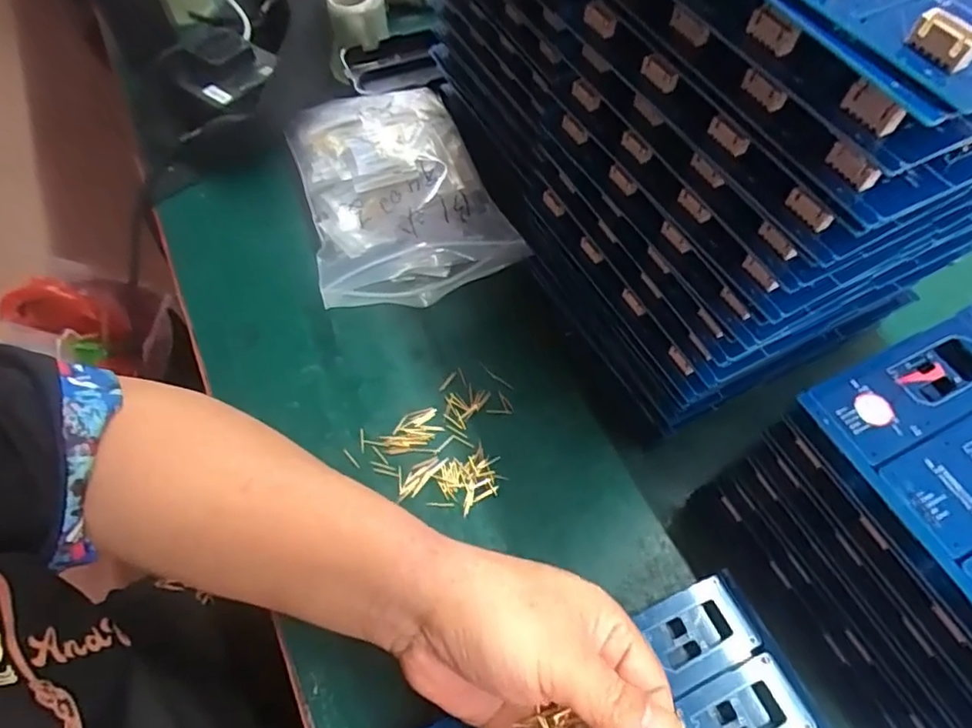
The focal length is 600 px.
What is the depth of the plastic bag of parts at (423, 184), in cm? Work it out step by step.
Endpoints: (386, 92), (431, 305)
Real size ≈ 16.5 cm
Size in pixels = √((431 - 386)² + (305 - 92)²) = 218 px
Depth = focal length × real size / size in pixels = 600 × 16.5 / 218 = 45.4 cm
